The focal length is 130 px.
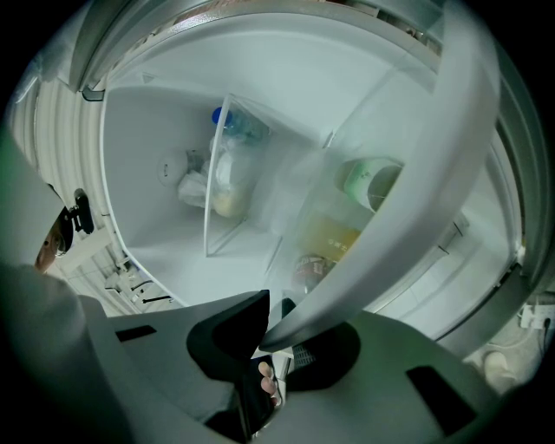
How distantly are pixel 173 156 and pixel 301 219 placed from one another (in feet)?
1.664

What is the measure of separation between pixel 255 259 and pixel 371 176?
1.296 ft

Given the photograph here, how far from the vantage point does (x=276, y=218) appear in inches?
22.43

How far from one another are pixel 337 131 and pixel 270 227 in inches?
17.99

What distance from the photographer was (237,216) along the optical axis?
50.7 cm

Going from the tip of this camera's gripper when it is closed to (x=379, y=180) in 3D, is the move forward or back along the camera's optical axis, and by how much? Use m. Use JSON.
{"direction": "forward", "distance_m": 0.052}

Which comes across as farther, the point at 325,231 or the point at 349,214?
the point at 349,214

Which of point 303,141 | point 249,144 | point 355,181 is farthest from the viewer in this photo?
point 303,141

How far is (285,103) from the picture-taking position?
16.6 cm

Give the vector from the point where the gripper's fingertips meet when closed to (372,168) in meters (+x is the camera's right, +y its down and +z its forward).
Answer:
(0.157, -0.142, 0.064)

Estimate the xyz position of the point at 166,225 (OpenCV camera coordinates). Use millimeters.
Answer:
(-397, 2, 393)

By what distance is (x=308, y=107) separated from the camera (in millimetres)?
157

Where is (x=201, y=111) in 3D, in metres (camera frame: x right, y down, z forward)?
(-0.242, -0.367, 0.309)

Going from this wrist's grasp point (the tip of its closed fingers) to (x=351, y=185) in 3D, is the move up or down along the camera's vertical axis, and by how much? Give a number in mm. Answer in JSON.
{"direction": "up", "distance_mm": 133}

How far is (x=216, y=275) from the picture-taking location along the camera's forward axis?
338mm

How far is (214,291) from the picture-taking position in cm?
29.8

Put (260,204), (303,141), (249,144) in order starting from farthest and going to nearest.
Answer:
(260,204)
(303,141)
(249,144)

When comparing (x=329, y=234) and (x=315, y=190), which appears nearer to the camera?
(x=329, y=234)

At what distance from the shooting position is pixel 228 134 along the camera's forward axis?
0.874 feet

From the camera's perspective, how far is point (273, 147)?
0.448 meters

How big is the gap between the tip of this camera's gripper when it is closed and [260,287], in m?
0.284

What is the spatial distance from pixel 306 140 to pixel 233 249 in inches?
17.85

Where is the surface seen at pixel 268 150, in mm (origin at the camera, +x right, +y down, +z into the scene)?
(-33, -284, 456)

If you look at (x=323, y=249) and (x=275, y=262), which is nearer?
(x=323, y=249)

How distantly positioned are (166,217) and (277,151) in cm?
46.5

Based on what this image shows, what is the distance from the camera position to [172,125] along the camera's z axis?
253 mm

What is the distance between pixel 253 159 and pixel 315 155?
214 mm
